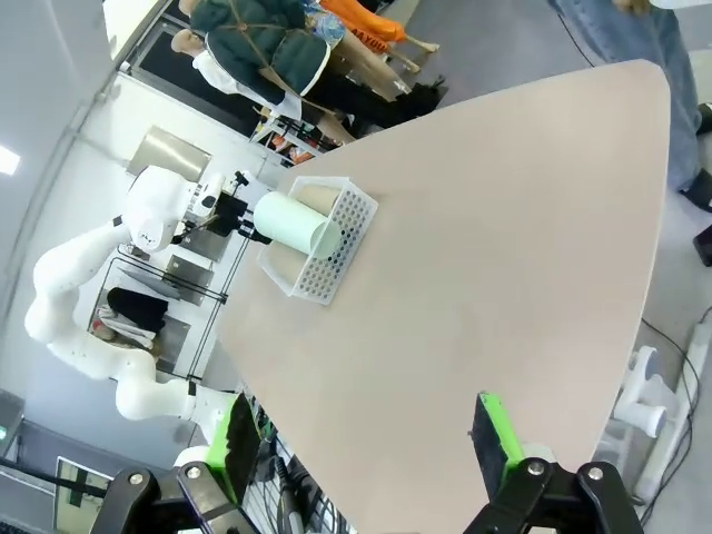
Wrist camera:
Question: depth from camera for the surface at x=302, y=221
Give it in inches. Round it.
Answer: Approximately 25 inches.

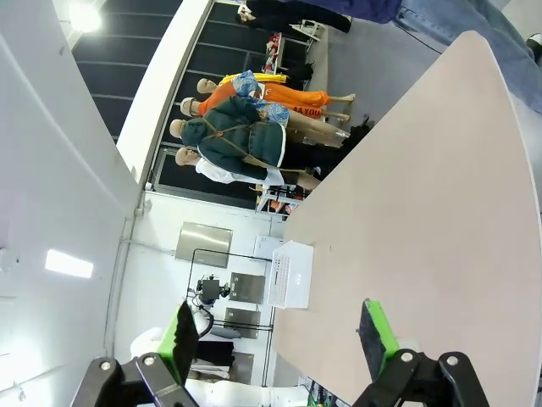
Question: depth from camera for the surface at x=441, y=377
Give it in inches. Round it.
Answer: Approximately 3 inches.

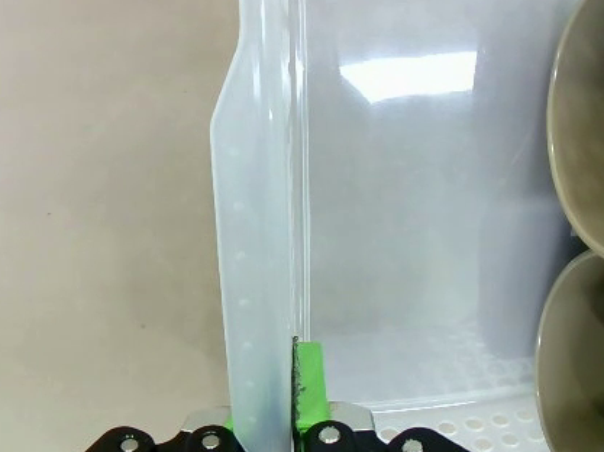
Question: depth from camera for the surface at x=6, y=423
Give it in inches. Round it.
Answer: Approximately 8 inches.

